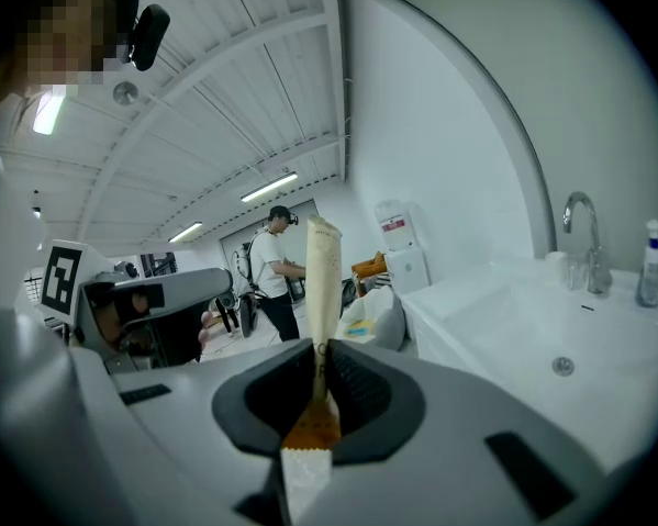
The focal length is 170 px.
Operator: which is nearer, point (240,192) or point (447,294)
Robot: Point (447,294) is nearer the lens.
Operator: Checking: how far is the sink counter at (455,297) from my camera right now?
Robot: 0.48 m from the camera.
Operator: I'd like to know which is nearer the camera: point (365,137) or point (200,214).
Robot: Going with point (365,137).
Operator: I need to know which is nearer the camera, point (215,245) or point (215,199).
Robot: It looks like point (215,199) is nearer.
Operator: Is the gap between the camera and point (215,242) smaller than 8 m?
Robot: yes
